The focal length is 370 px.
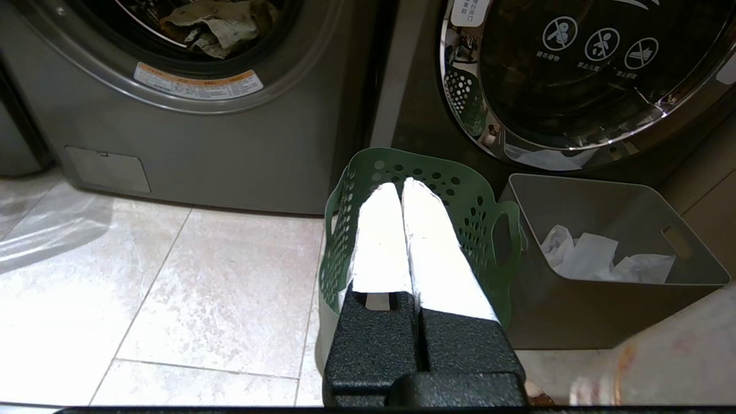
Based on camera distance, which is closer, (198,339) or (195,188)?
(198,339)

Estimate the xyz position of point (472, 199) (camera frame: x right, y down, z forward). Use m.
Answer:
(0.209, -0.014, 0.738)

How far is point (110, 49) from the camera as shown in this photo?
0.680 meters

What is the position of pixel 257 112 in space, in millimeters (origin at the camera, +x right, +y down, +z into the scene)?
(-219, -188, 744)

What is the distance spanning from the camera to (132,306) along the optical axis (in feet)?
2.403

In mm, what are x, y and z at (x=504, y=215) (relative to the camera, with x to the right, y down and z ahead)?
(229, 15, 620)

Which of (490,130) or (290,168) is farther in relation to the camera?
(290,168)

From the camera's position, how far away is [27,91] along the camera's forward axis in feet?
2.350

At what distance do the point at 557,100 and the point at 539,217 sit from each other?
0.279 meters

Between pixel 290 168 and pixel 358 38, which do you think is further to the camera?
pixel 290 168

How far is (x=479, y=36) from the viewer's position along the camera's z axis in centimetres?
59.9

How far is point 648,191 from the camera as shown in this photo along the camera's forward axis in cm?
79.6

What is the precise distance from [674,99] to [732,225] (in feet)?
1.106

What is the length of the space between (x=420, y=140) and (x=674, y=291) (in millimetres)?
536

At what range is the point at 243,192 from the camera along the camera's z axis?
90.3cm

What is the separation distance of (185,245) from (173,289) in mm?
118

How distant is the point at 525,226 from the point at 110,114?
82.9cm

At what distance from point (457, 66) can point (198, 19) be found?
0.504 m

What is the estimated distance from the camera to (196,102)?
2.374ft

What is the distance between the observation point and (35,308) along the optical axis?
2.291 feet

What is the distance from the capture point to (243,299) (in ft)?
2.568
